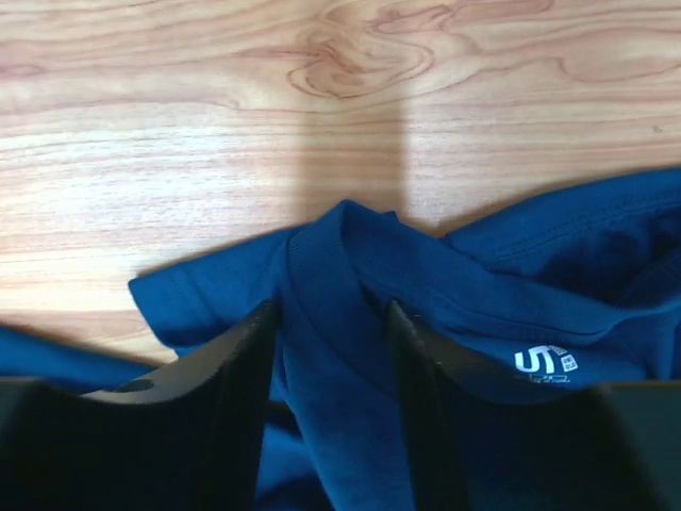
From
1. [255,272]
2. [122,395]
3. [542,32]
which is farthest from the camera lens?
[255,272]

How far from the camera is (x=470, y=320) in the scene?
0.141 metres

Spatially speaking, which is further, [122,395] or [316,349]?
[316,349]

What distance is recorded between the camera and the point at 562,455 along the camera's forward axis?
0.044m

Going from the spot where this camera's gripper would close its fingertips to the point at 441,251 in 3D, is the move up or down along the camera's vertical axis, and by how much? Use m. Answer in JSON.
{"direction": "up", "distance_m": 0.021}

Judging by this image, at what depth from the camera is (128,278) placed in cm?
16.2

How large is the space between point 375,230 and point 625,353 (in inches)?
3.96

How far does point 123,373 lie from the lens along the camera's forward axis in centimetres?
17.5

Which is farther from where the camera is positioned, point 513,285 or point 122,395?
point 513,285

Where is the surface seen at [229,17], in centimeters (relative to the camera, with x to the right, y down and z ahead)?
(-3.2, -7.1, 12.3)

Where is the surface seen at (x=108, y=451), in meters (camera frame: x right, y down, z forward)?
(-0.026, 0.023, 0.046)

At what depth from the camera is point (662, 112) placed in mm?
135

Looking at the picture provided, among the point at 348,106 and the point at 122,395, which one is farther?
the point at 348,106

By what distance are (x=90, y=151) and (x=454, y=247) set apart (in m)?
0.130

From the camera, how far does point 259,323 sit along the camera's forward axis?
118 mm

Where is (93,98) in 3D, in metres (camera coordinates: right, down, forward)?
(-0.079, -0.051, 0.133)

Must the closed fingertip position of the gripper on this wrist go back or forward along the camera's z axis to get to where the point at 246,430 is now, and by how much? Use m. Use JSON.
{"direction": "back", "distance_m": 0.050}

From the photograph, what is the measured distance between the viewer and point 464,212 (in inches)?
5.89

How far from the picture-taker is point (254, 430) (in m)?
0.110

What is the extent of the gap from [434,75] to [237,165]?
0.071 metres

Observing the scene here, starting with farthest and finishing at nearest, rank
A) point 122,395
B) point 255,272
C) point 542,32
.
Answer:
point 255,272 > point 542,32 > point 122,395

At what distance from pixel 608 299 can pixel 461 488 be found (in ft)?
0.367

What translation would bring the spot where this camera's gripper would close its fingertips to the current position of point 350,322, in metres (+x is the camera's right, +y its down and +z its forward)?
(0.006, 0.003, -0.010)

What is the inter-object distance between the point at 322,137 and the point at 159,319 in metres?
0.095

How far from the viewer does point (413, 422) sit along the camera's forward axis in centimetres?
10.7

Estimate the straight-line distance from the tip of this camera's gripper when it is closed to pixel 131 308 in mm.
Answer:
85

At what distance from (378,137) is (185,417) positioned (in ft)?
0.351
